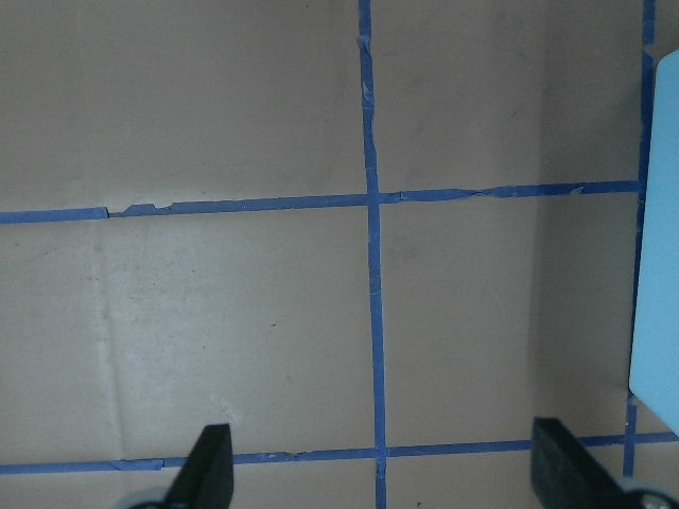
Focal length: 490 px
distance camera the point at (554, 282) 44.4 centimetres
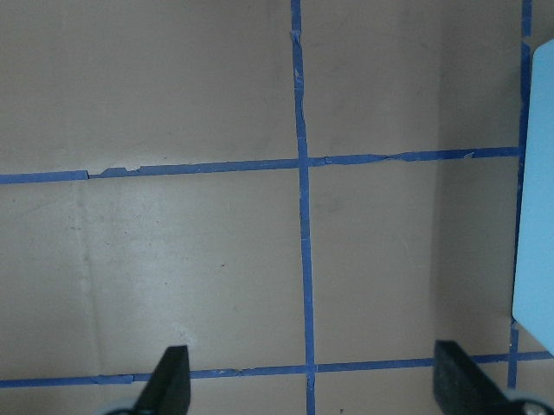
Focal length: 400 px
distance camera the point at (224, 174) 43.4 centimetres
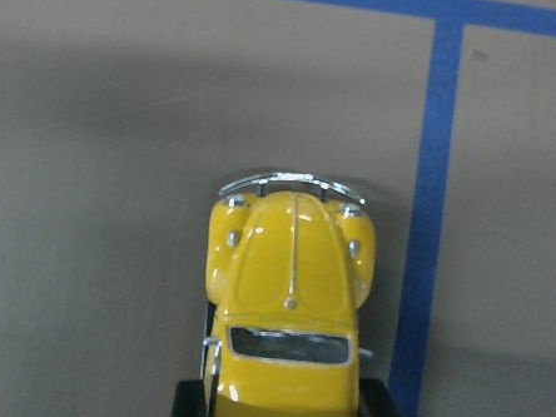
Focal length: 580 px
distance camera the point at (296, 298) 14.8 centimetres
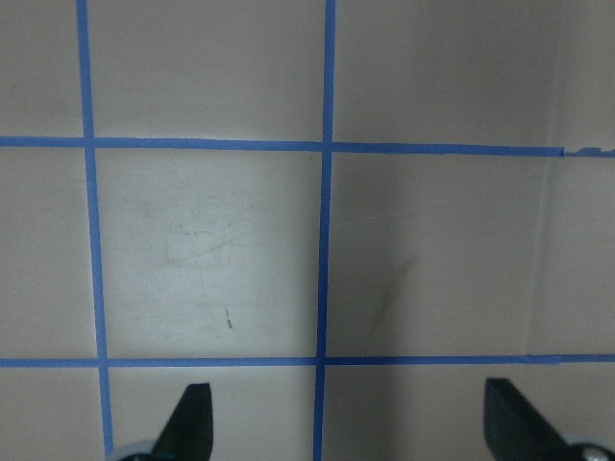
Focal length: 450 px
distance camera the point at (353, 353) 51.0 centimetres
